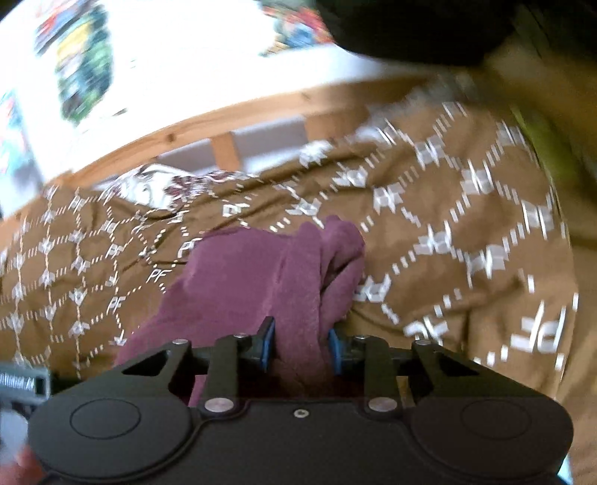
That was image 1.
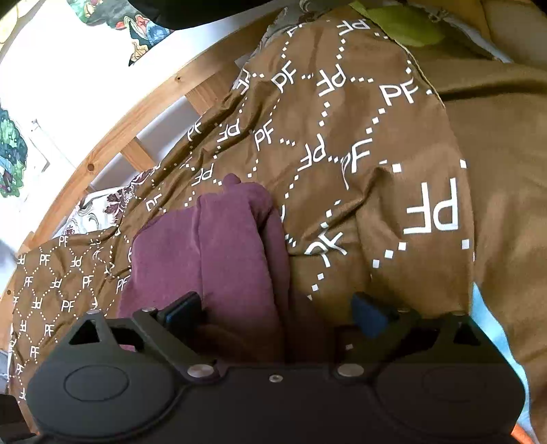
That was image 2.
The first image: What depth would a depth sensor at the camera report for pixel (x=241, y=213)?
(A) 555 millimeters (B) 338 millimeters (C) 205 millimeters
(B) 338 millimeters
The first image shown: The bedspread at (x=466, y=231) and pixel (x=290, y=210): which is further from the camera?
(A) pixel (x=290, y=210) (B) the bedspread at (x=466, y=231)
(A) pixel (x=290, y=210)
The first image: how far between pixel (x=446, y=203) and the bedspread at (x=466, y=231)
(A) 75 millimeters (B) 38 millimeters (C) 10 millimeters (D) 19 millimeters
(B) 38 millimeters
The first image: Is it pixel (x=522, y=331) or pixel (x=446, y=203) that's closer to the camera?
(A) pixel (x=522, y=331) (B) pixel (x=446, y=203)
(A) pixel (x=522, y=331)
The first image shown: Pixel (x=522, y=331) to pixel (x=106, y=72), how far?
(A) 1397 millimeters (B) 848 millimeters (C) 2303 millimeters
(B) 848 millimeters
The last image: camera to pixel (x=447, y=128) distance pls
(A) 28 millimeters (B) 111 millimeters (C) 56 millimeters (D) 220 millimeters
(B) 111 millimeters
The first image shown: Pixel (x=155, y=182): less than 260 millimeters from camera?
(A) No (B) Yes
(A) No
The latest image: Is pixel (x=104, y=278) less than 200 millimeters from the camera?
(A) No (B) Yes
(A) No
